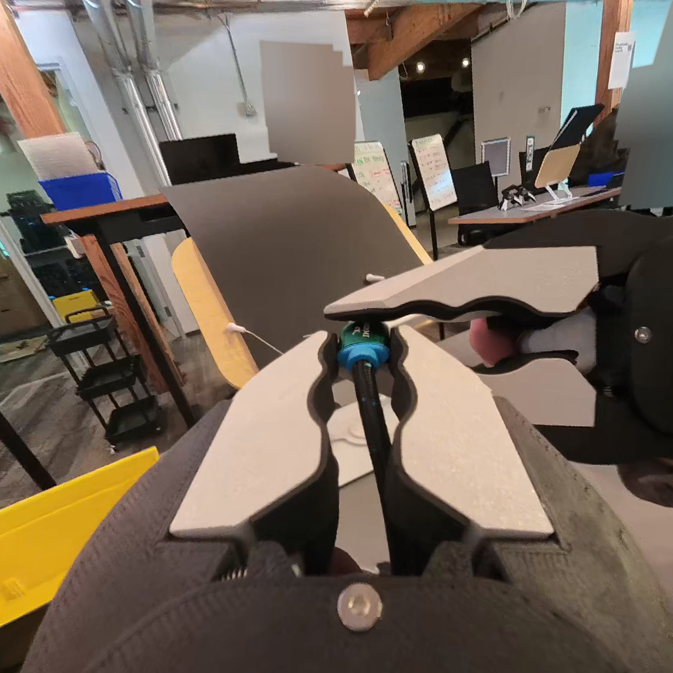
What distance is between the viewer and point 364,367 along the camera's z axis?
11.6 centimetres

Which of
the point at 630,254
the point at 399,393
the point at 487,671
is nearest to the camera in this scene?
the point at 487,671

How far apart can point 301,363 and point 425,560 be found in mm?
69

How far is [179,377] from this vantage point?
2.705m

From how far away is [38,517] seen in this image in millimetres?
398

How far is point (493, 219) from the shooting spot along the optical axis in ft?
7.721

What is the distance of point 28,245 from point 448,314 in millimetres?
4532

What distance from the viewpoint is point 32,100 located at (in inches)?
82.02

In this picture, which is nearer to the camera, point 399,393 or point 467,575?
point 467,575

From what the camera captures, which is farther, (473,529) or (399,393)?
(399,393)

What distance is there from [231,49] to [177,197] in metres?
4.487

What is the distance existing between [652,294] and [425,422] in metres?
0.103

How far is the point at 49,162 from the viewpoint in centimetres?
132.6

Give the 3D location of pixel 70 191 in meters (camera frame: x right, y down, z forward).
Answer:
(-0.939, -0.501, 1.369)

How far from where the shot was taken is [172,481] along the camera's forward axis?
71 mm

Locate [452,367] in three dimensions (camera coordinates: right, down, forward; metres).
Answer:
(0.035, 0.010, 0.102)

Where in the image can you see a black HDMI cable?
(374, 424)

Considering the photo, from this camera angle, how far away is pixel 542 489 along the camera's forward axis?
0.210 ft
